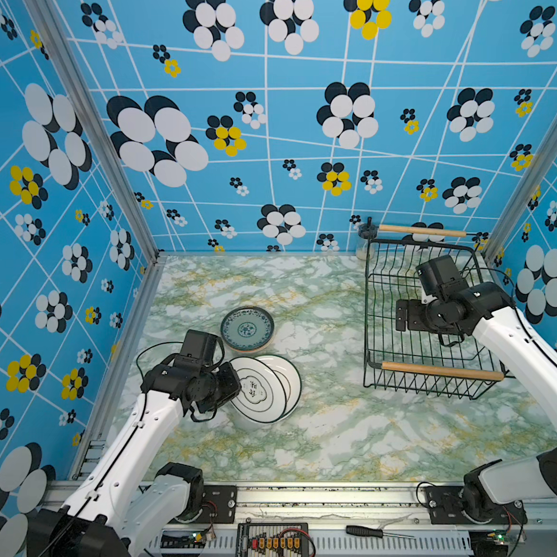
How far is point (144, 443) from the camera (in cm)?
47.5
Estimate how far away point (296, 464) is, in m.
0.806
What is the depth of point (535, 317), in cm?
103.3
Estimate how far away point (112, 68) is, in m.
0.813
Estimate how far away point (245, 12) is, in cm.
74.5
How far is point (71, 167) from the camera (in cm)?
84.1
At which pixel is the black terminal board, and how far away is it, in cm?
(265, 539), 69.8 cm
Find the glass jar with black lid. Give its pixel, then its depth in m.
(367, 232), 1.156 m
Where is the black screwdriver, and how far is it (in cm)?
(371, 531), 71.4 cm
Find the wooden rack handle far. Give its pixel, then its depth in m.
(415, 230), 1.015 m
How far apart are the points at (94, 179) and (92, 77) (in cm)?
24.0
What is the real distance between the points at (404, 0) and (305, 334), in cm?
82.1
